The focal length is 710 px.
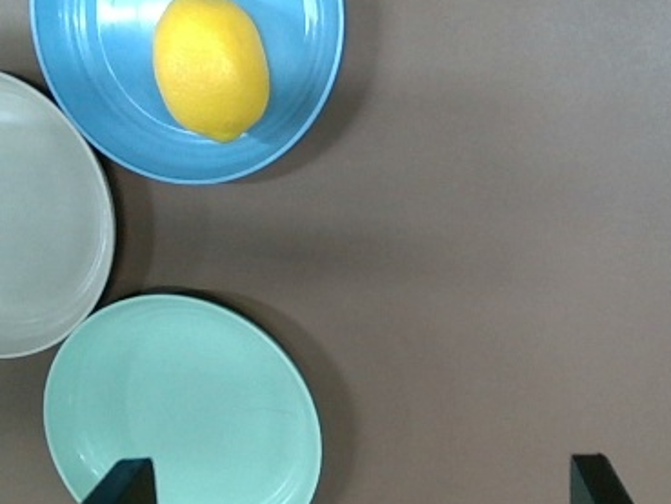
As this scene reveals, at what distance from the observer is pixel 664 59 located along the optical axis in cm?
37.9

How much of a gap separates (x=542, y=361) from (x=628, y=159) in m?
0.138

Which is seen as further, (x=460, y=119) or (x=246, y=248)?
(x=246, y=248)

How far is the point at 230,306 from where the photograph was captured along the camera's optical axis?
19.19 inches

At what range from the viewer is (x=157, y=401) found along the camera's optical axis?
1.677ft

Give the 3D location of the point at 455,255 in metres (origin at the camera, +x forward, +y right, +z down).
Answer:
(0.440, 0.076, 0.002)

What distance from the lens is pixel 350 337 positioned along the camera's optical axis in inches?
18.56

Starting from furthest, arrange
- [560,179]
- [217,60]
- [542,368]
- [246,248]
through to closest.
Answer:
1. [246,248]
2. [542,368]
3. [560,179]
4. [217,60]

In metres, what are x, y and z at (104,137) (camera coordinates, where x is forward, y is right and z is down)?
(0.455, -0.144, -0.073)

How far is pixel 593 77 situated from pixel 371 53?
13.3 centimetres

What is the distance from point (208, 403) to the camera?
0.502 m

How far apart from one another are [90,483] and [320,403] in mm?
179

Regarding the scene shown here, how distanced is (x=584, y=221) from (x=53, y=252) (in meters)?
0.354

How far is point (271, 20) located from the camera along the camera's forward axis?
0.423 metres

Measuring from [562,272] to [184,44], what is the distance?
10.13 inches

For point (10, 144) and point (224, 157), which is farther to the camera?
point (10, 144)

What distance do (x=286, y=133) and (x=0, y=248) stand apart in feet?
0.760

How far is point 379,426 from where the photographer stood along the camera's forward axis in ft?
1.583

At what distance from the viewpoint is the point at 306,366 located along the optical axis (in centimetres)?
48.5

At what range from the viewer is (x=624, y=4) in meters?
0.377

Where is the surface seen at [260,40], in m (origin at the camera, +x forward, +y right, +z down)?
(0.410, -0.043, -0.123)

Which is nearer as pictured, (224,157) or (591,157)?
(591,157)

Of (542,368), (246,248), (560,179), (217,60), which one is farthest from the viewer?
(246,248)
